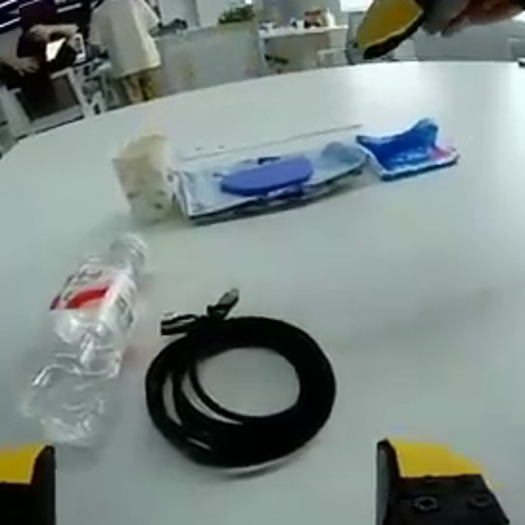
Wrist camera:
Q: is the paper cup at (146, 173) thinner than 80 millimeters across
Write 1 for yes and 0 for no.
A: 1
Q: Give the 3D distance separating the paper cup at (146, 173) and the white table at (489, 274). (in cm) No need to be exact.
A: 33 centimeters
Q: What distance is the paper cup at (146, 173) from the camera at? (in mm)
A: 395 millimeters
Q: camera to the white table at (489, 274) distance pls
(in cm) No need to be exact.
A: 27 centimeters
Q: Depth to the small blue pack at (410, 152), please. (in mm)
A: 450 millimeters
